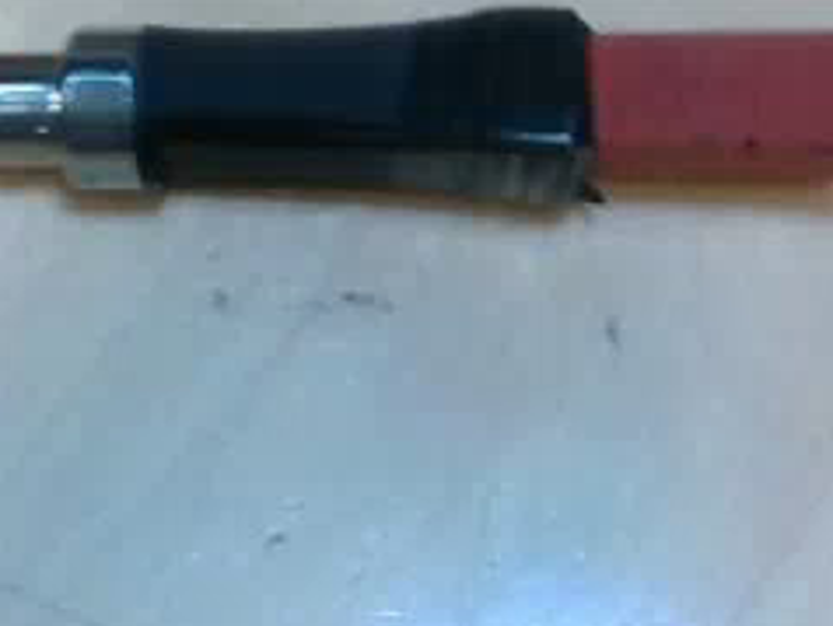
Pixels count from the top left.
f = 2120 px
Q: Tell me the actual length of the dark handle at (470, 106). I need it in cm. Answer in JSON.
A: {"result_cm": 7.0}
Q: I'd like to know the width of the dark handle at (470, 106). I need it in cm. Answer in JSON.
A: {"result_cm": 2.5}
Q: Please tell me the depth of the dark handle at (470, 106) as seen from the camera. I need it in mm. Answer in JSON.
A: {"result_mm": 327}
